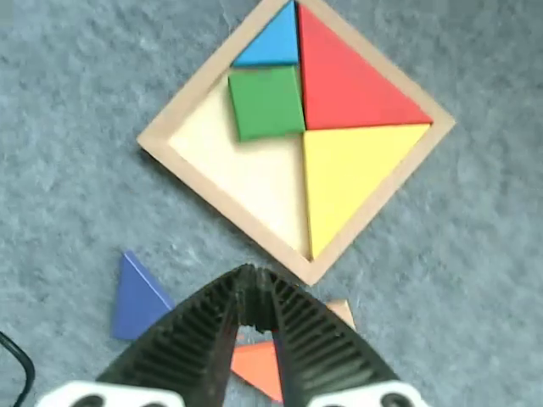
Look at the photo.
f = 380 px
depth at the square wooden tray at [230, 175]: 8.0 inches
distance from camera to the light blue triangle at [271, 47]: 7.8 inches
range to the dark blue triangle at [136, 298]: 7.7 inches
